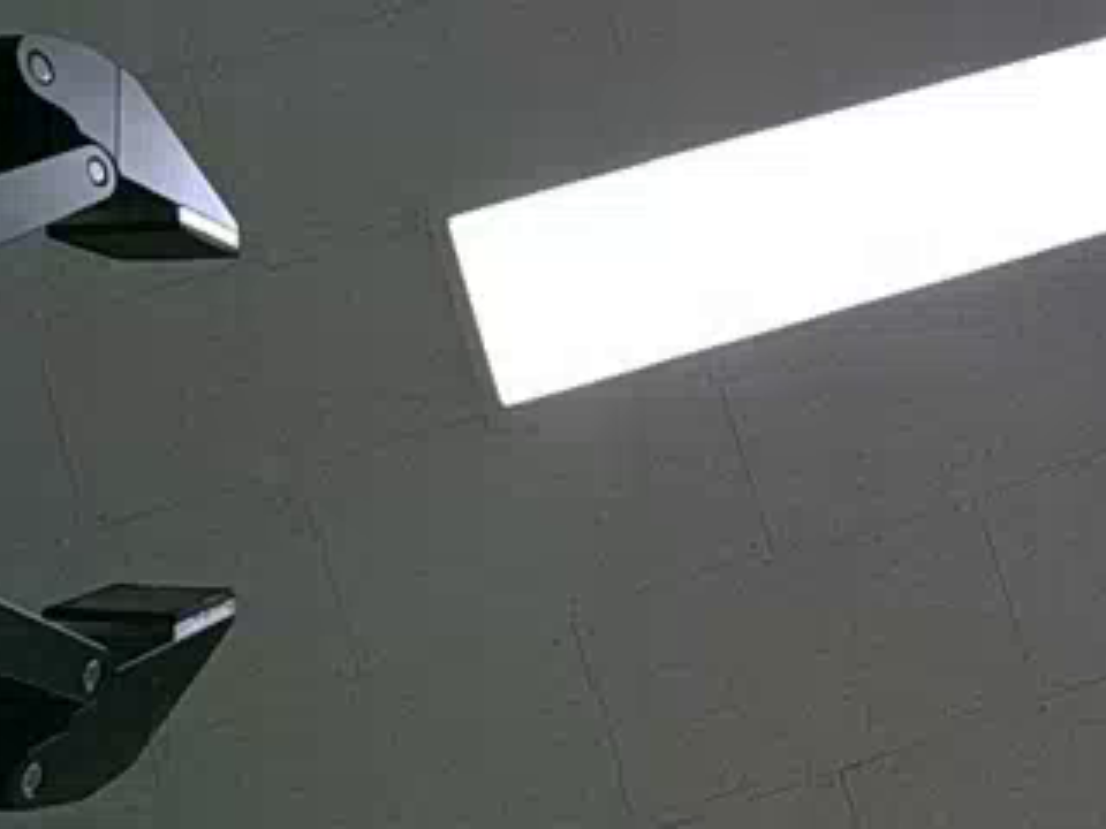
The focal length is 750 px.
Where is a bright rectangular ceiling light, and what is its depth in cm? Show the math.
Location: (641, 267)
Edge pixels: (850, 107), (903, 293)
Size in the image = sqrt((903 - 850)**2 + (293 - 107)**2) = 193 px
True size ~ 28.2 cm
Depth = focal length * true size / size in the image = 750 * 28.2 / 193 = 109.6 cm
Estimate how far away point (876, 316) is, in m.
1.06
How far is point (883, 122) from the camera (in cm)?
107.6
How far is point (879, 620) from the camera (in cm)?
102.7
